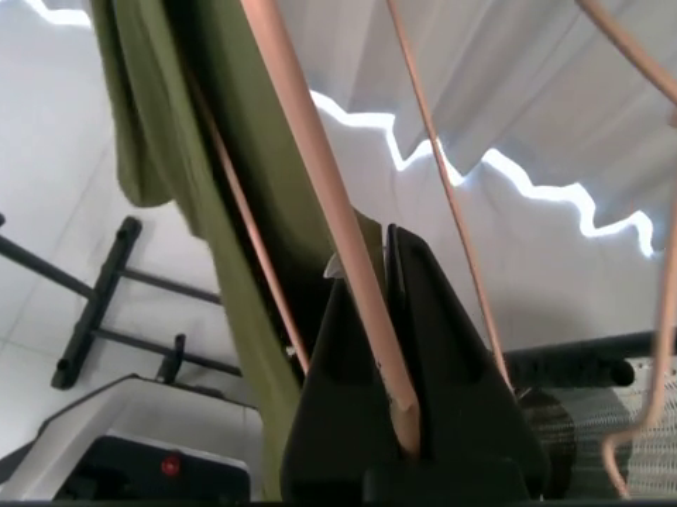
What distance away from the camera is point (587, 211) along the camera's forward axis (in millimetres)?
1276

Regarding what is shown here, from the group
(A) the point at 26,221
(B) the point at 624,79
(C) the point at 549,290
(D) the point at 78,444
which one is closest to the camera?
(D) the point at 78,444

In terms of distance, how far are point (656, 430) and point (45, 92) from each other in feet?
5.032

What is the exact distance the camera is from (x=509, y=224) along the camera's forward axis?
49.08 inches

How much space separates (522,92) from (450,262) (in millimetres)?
455

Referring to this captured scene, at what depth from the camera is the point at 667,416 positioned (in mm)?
771

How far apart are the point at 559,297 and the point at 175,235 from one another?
39.94 inches

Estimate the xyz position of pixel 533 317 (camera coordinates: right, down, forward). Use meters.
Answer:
(0.518, 0.170, 1.200)

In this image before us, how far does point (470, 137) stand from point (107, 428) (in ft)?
3.289

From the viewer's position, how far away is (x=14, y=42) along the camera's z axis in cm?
117.5

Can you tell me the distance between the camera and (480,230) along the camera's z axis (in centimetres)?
123.5

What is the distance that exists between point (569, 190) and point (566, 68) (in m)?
0.469

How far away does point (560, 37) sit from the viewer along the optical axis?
81.3 cm

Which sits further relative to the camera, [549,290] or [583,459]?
[549,290]

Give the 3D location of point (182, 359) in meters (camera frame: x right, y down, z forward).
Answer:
(-0.351, 0.240, 1.032)

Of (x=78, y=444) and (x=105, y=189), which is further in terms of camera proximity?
(x=105, y=189)

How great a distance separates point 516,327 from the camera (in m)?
1.187

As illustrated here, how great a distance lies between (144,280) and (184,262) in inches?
3.82

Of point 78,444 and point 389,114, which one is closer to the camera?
point 78,444

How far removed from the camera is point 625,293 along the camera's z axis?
1.260 meters

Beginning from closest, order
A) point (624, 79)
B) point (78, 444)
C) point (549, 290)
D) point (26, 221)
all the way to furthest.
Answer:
1. point (78, 444)
2. point (624, 79)
3. point (26, 221)
4. point (549, 290)

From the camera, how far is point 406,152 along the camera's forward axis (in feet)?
4.039

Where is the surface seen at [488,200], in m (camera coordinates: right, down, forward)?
(0.414, -0.147, 1.254)
